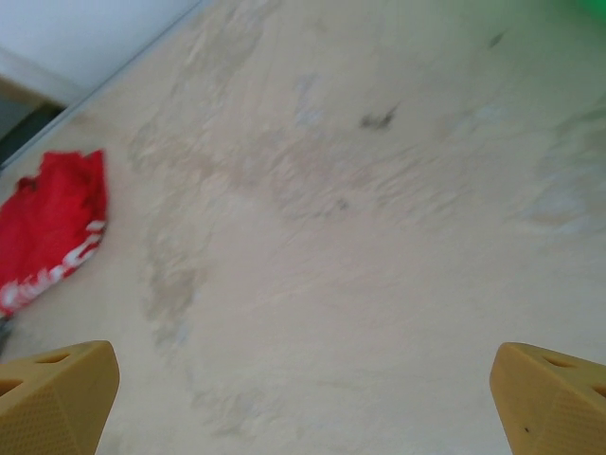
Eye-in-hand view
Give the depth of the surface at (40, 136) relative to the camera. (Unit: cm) It's about 69.4 cm away.
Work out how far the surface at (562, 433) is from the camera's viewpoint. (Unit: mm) Close to 70 mm.
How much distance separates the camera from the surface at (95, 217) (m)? About 0.484 m from the camera.
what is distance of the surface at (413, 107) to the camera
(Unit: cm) Estimated at 29.3 cm.
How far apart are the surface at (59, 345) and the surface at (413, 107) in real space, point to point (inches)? Around 20.9 in, point to point.
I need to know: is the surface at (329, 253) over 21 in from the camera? no
